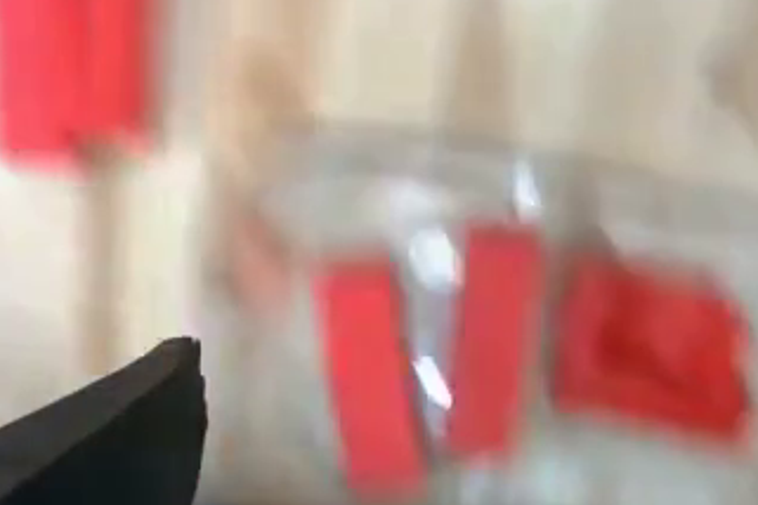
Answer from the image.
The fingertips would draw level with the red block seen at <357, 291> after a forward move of 0.159 m.
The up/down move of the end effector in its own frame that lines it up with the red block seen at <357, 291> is 0.057 m down.
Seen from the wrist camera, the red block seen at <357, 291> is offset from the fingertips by 0.038 m to the left.
